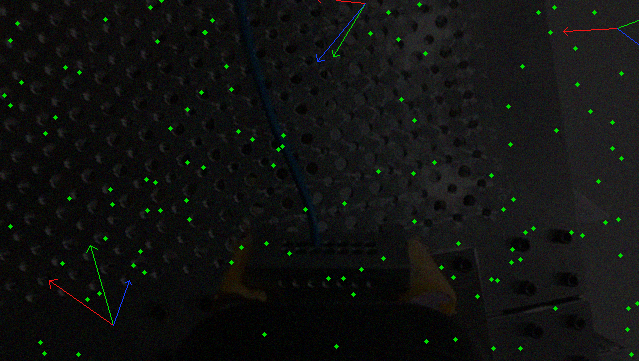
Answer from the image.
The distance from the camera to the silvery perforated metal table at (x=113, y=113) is 289 mm.
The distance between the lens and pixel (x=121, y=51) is 287 mm.
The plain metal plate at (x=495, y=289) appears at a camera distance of 309 mm.
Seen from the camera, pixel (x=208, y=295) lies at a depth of 297 mm.
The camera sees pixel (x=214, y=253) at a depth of 296 mm.
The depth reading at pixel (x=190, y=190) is 298 mm.
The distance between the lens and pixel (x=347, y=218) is 302 mm.
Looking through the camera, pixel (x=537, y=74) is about 304 mm away.
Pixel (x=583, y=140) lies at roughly 344 mm from the camera.
